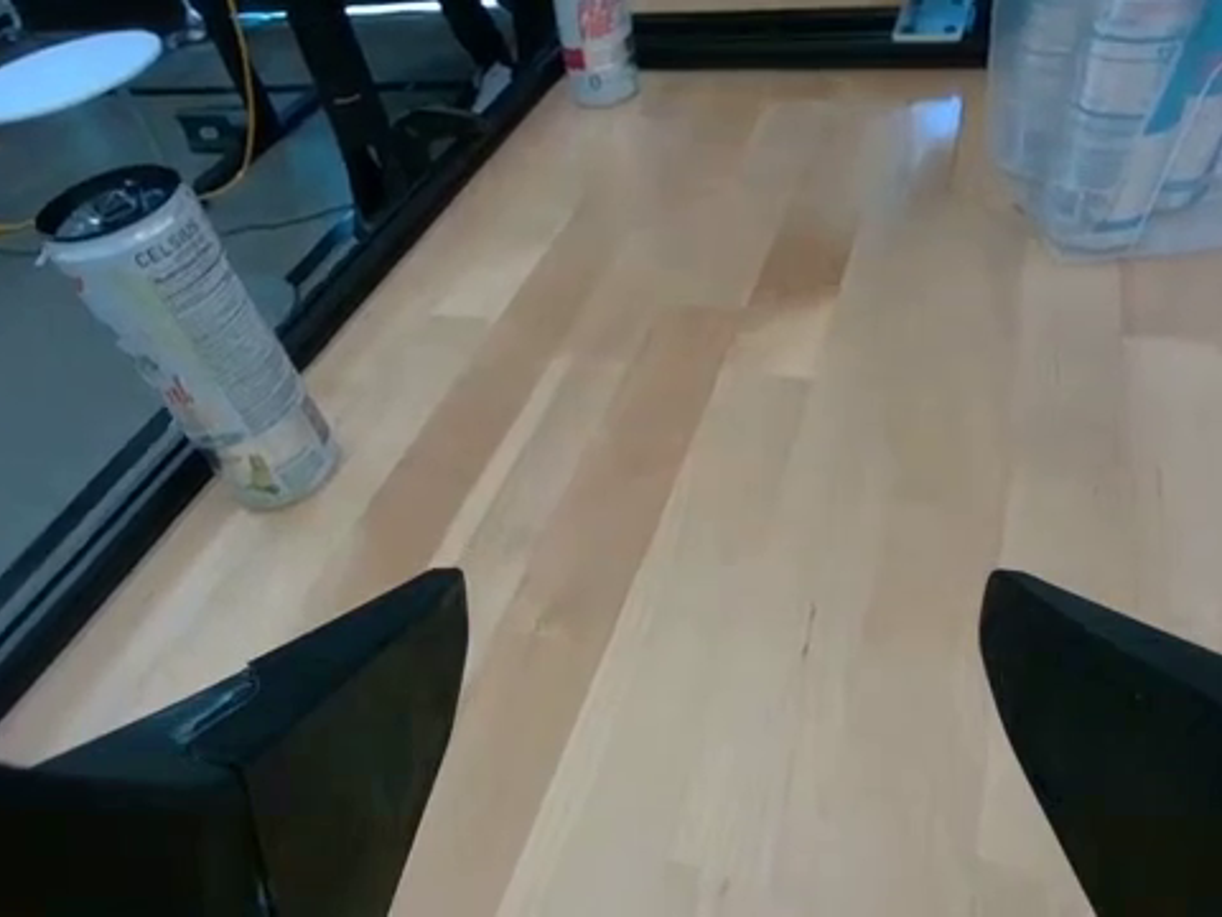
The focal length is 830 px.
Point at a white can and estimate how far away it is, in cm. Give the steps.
Position in the image: (187, 332)
Edge pixels: (78, 184), (330, 474)
Apparent size = √((330 - 78)² + (474 - 184)²) = 384 px
True size ≈ 16.0 cm
Depth = focal length · true size / apparent size = 830 · 16.0 / 384 = 34.6 cm
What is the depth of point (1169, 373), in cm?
37.8
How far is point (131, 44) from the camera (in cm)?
173.3
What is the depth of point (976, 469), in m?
0.358
